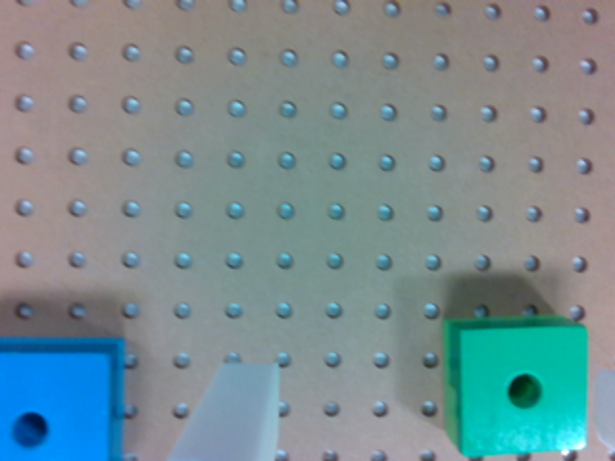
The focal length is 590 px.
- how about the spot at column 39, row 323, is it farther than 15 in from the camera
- No.
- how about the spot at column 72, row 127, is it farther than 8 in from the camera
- Yes.
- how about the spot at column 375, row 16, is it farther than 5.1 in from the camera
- Yes.
